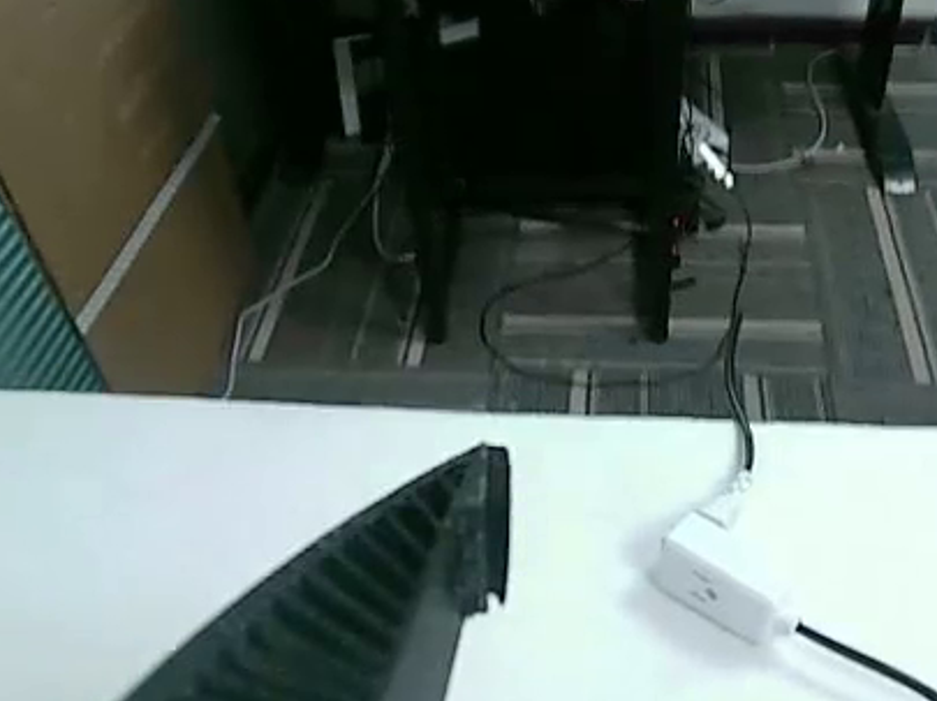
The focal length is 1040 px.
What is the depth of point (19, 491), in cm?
45.9
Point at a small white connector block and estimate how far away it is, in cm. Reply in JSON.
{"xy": [709, 570], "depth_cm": 38.0}
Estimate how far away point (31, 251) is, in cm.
113.5
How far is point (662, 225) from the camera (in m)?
1.379
